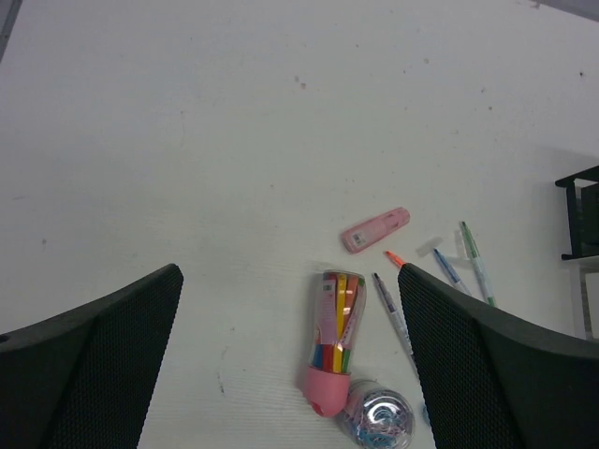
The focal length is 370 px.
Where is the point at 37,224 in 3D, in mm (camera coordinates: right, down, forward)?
(-247, -2, 333)

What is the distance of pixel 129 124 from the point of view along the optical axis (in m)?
0.372

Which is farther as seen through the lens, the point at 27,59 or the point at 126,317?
the point at 27,59

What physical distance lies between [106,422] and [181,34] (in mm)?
422

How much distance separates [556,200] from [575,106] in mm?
161

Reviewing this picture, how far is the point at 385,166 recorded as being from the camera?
433 mm

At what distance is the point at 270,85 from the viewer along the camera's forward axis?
42.0 cm

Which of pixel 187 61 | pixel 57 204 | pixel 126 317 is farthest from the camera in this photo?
pixel 187 61

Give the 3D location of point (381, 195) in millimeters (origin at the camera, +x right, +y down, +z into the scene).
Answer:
(88, -37, 423)

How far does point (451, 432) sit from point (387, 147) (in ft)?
1.239

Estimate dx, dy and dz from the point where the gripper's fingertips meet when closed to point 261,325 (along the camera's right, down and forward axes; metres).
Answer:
(-0.035, 0.072, 0.213)

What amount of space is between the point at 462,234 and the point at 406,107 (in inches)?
6.80

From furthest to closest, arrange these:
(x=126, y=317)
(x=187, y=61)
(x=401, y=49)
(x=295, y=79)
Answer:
(x=401, y=49) > (x=295, y=79) > (x=187, y=61) > (x=126, y=317)

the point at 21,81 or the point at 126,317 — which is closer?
the point at 126,317

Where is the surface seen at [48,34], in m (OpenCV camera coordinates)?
(-0.265, -0.199, 0.372)

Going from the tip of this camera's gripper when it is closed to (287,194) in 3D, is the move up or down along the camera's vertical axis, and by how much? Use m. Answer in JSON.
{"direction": "up", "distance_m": 0.060}

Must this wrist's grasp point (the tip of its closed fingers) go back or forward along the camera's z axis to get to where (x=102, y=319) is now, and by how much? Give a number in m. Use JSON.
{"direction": "back", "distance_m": 0.056}

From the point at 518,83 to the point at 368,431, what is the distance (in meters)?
0.496

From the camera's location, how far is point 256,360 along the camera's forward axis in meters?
0.354

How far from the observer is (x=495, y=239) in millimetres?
447

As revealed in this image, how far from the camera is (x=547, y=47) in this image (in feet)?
1.778

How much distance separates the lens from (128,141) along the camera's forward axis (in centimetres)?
36.8

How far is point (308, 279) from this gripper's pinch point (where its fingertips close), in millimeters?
236

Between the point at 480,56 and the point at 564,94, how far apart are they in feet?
0.474

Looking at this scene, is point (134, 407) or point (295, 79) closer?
point (134, 407)

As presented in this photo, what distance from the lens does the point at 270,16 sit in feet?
1.443

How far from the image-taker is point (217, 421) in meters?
0.334
